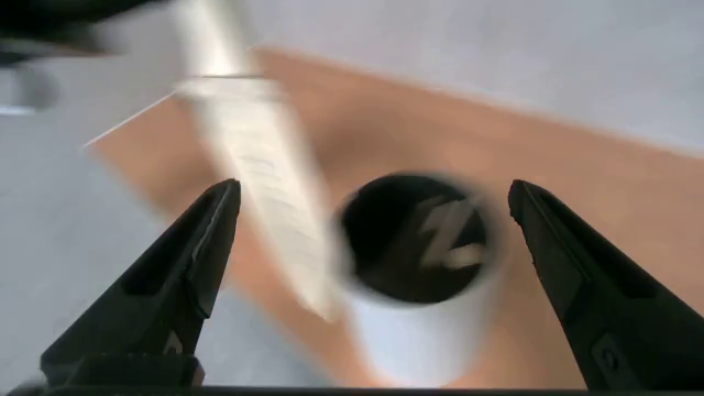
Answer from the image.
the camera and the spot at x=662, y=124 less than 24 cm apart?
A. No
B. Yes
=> A
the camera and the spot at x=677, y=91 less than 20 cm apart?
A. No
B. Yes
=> A
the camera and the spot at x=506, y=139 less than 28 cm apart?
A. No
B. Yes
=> A
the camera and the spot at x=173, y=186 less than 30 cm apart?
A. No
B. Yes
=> A
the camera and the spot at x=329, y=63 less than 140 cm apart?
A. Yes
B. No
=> A
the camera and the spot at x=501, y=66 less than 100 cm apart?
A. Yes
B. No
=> A
